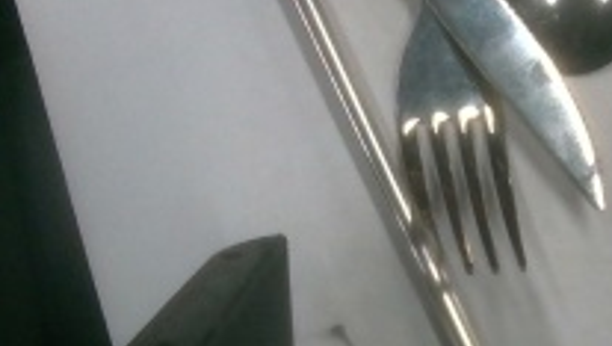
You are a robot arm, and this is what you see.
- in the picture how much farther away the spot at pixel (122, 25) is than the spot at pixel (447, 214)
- Around 0.022 m.
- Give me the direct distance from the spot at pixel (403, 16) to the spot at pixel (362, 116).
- Around 0.027 m.
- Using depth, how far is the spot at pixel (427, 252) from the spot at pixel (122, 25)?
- Around 0.089 m.
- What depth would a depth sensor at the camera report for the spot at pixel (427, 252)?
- Around 0.141 m.
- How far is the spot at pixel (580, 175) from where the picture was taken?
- Around 0.140 m.
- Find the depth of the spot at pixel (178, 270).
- Around 0.147 m.
